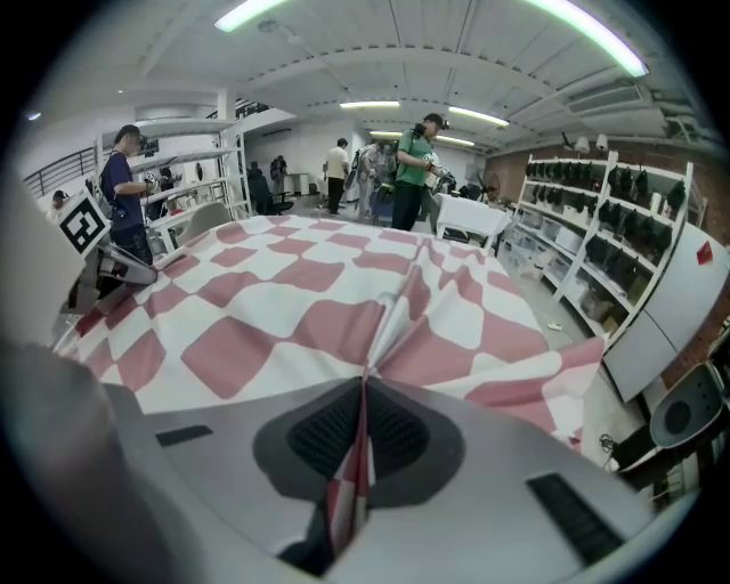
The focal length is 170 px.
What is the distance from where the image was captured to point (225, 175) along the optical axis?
205.9 centimetres

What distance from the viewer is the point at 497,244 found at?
154.3 centimetres

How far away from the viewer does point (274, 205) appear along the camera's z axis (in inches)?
101.58

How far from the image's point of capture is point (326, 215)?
387.2 centimetres

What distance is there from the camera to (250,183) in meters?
2.235

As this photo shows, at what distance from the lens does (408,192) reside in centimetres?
168.3

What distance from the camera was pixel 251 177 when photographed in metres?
2.228

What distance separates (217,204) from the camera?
0.908 metres

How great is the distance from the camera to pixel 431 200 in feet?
5.029
